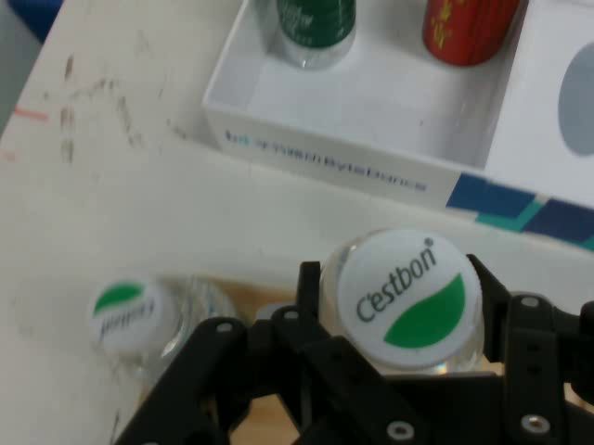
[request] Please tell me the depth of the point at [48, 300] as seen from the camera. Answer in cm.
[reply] 44.3 cm
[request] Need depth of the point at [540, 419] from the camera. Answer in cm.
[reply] 9.3 cm
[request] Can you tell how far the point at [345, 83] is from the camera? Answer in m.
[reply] 0.480 m
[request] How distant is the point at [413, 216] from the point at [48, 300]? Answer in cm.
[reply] 29.3 cm
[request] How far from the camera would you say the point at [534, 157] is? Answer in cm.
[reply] 36.4 cm
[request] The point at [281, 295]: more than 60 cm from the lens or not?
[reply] no
